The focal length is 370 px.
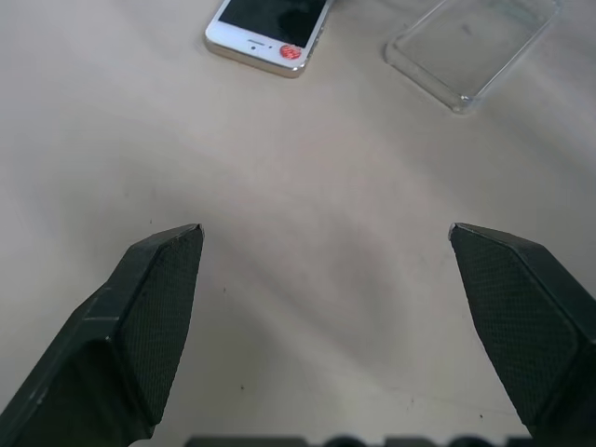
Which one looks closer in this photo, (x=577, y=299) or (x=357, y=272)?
(x=577, y=299)

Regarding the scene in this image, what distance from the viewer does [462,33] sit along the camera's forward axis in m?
0.21

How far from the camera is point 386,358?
0.446ft

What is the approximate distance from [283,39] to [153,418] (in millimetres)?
188

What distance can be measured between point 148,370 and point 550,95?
239mm

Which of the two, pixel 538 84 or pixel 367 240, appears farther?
pixel 538 84

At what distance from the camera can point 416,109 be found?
0.641 feet

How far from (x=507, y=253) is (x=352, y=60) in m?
0.16

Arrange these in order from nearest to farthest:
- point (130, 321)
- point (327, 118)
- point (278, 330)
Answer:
point (130, 321) < point (278, 330) < point (327, 118)

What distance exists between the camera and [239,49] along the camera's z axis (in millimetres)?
190

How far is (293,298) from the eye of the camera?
0.14 m

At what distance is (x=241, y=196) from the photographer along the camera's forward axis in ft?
0.54

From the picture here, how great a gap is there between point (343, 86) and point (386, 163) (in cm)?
5.3

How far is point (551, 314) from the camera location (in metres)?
0.06

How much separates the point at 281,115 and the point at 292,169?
0.03 metres

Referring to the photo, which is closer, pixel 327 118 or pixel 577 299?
pixel 577 299

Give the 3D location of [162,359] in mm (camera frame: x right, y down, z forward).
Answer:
(-27, 27, 73)

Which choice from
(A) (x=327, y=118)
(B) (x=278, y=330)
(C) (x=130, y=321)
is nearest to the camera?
(C) (x=130, y=321)

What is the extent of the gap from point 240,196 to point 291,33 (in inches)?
3.95

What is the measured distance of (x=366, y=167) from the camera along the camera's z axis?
0.577 ft

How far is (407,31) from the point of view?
20.8 centimetres

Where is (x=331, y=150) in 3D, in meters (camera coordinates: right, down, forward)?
(0.016, -0.036, 0.179)

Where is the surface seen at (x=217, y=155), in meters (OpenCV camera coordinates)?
(-0.038, -0.033, 0.172)
